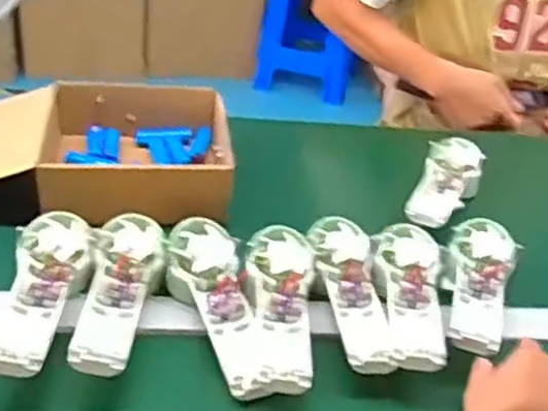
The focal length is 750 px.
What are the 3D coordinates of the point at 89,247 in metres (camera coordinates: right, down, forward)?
(-0.166, 0.038, 0.671)

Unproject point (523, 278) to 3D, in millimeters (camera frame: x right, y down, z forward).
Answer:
(334, 97, 998)

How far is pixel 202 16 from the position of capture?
8.593 feet

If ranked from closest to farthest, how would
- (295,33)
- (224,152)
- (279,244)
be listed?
(279,244)
(224,152)
(295,33)

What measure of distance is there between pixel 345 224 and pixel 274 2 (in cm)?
195.7

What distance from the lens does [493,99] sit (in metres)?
1.08

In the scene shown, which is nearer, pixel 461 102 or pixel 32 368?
pixel 32 368

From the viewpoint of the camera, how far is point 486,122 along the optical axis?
1094 mm

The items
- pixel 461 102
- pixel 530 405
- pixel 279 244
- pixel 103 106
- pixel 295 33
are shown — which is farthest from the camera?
pixel 295 33

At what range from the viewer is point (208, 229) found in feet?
2.25

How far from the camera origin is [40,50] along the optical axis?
2.54 meters

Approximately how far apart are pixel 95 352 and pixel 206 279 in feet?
0.43

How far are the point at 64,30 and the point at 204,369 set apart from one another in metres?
2.14

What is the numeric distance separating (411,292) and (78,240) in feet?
0.99

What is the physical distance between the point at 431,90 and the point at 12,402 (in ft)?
2.50

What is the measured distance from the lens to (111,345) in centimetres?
57.7

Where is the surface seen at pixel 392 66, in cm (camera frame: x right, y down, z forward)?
(18.1, -21.1, 113.4)

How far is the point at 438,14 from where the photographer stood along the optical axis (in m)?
1.12

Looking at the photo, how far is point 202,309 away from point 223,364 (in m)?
0.06

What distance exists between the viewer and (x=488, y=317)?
651mm

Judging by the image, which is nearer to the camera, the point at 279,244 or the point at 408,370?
the point at 408,370

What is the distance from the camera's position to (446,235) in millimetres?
741
